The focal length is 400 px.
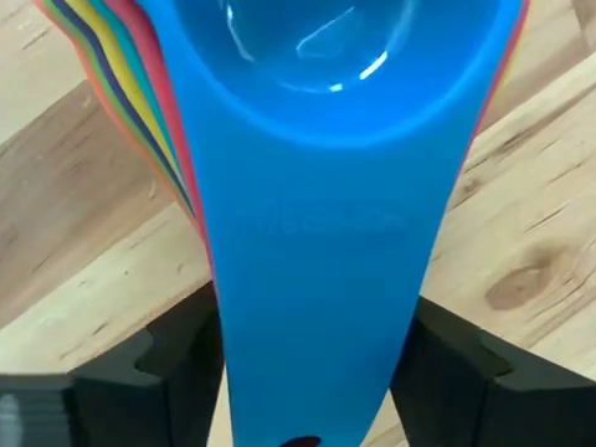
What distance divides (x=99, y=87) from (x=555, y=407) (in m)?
0.122

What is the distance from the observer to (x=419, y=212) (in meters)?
0.064

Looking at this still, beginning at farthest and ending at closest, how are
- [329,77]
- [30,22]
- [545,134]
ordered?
[545,134] > [30,22] > [329,77]

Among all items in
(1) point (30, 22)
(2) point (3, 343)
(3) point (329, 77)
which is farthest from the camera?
(2) point (3, 343)

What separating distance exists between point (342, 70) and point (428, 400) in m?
0.062

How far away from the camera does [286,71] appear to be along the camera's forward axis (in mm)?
63

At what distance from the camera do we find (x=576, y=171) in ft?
0.528

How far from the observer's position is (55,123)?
0.375 ft

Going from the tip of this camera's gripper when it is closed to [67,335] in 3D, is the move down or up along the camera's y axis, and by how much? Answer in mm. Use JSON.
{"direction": "down", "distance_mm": 19}

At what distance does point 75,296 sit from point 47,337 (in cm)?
1.8

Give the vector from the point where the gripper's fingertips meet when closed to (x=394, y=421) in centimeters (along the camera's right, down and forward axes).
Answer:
(3.9, 6.6, 6.6)

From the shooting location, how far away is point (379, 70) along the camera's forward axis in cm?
6.4

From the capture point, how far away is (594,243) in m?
0.173

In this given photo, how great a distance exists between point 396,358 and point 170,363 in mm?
46

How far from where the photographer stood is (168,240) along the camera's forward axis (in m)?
0.132

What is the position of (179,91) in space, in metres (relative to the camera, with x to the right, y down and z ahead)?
(-0.015, -0.016, 0.048)

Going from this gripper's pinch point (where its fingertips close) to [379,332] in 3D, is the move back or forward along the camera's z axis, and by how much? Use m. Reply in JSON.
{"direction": "back", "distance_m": 0.033}

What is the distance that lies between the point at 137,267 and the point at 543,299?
0.164 metres

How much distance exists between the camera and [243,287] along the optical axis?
0.218 feet

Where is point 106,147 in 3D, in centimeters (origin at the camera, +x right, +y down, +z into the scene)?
(-5.9, -2.4, 11.9)

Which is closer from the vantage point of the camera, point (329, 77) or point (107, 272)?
point (329, 77)

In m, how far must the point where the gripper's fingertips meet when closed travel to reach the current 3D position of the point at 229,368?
0.038

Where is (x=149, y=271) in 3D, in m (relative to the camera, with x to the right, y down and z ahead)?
(-0.051, 0.016, 0.133)

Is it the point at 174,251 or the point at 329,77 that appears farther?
the point at 174,251

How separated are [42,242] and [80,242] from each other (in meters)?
0.011

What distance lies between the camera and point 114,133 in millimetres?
119

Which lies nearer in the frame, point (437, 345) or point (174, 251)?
point (437, 345)
